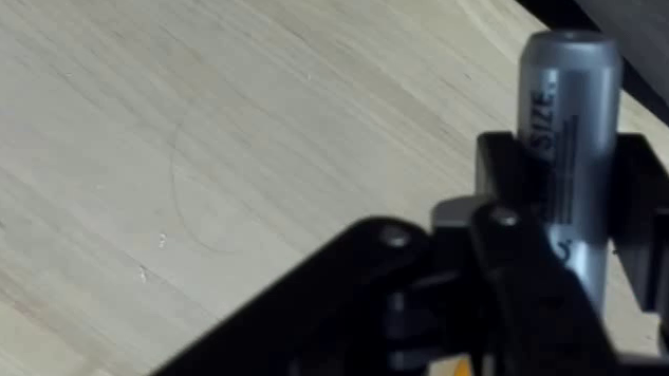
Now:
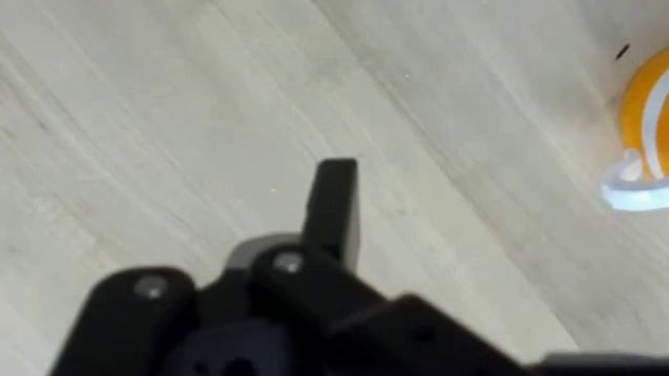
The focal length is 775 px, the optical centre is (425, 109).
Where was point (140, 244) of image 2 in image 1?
out of view
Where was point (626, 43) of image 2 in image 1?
hidden
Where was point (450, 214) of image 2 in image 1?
out of view
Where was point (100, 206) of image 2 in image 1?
out of view
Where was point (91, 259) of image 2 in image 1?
out of view
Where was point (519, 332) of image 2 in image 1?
out of view
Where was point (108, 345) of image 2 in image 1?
on the gripper
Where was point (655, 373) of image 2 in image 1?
on the gripper
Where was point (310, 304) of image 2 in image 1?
on the gripper
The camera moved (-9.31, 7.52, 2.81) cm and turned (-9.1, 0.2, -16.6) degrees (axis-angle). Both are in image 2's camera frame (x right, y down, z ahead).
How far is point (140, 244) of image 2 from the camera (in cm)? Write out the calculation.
Same point in image 1: out of view, so can't triangulate
Depth ≈ 31.5 cm
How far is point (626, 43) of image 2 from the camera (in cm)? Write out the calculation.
Same point in image 1: hidden, so can't triangulate
Depth ≈ 33.7 cm
